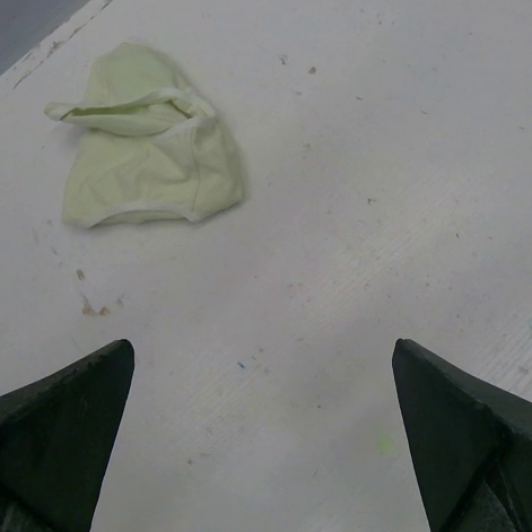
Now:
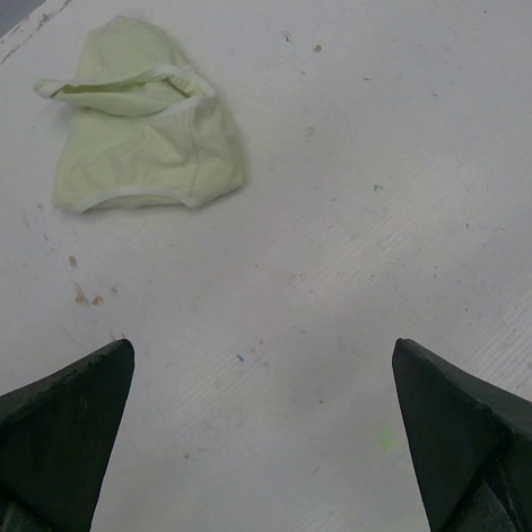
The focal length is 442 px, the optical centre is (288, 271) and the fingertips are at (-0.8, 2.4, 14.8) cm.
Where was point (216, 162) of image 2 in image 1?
[216, 178]
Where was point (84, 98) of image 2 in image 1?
[91, 120]
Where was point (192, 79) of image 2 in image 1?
[194, 101]
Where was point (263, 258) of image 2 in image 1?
[262, 268]
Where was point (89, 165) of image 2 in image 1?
[96, 183]
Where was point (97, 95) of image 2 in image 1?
[104, 117]
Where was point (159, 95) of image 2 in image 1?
[163, 116]
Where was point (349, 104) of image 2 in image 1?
[343, 122]
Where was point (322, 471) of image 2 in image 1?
[321, 474]
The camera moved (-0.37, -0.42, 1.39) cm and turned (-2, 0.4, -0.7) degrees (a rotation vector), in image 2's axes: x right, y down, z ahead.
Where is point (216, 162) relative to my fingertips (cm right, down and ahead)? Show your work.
Same point in image 1: (216, 178)
Lens distortion: small
Without the rotation = (216, 178) rotated by (2, -0.4, 0.7) degrees = (213, 161)
Parallax in x = 213 − 216 = -3 px, too small to triangulate
Depth ≈ 31.5 cm
Right of the camera = (x − centre x) × depth ÷ focal length = (216 − 288) × 31.5 ÷ 442 = -5.1 cm
Down from the camera = (y − centre y) × depth ÷ focal length = (162 − 271) × 31.5 ÷ 442 = -7.8 cm
Offset = (right, down, depth) − fingertips = (-5.1, -7.8, 31.5) − (-0.8, 2.4, 14.8) = (-4.3, -10.2, 16.7) cm
Is that point where the fingertips would close? no
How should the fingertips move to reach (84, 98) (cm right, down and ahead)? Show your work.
Same point in image 1: (91, 120)
Lens distortion: small
Without the rotation = (91, 120) rotated by (2, -0.4, 0.7) degrees = (87, 100)
Parallax in x = 87 − 84 = 3 px, too small to triangulate
Depth ≈ 31.8 cm
Right of the camera ≈ -14.9 cm
Down from the camera ≈ -12.6 cm
Offset = (right, down, depth) − fingertips = (-14.9, -12.6, 31.8) − (-0.8, 2.4, 14.8) = (-14.1, -15.0, 17.0) cm
Is that point where the fingertips would close? no
